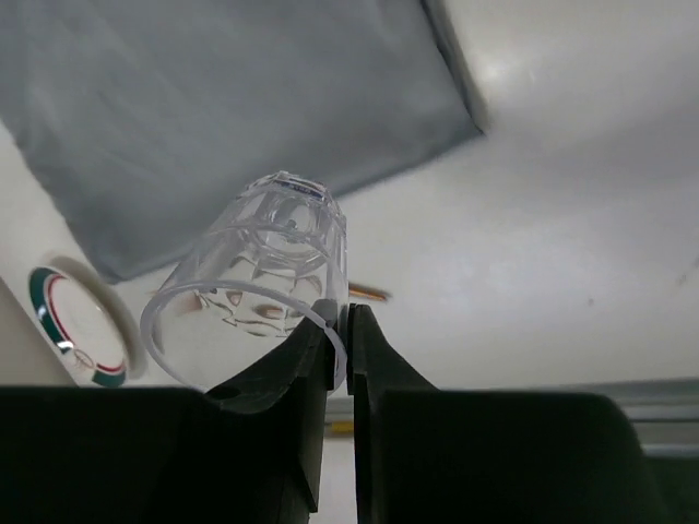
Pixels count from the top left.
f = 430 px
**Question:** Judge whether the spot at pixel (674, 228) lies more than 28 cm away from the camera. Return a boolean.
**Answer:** false

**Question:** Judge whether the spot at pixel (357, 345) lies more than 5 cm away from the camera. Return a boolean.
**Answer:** true

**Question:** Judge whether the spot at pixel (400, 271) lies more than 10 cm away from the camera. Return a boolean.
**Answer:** true

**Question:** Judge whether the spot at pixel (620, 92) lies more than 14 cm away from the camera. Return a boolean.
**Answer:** true

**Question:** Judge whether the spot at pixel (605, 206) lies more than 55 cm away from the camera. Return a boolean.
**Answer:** false

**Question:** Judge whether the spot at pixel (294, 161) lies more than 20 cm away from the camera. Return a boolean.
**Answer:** true

